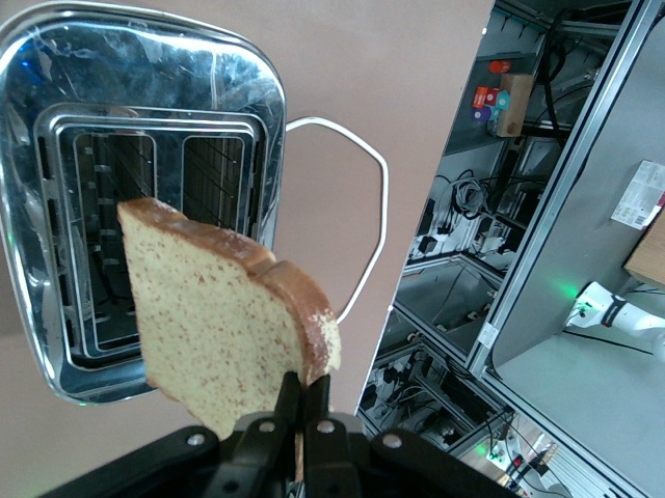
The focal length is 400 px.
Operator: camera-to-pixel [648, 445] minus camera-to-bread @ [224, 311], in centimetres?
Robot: 113.1
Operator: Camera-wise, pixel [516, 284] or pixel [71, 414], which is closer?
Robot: pixel [71, 414]
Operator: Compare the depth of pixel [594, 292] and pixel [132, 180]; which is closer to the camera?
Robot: pixel [132, 180]
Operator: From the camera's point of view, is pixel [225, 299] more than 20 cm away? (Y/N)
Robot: N.
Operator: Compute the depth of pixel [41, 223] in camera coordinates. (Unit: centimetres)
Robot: 20.1
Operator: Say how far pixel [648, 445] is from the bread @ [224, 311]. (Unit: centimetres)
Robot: 166.8
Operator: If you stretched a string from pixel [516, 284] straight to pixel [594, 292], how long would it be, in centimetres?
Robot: 70.7
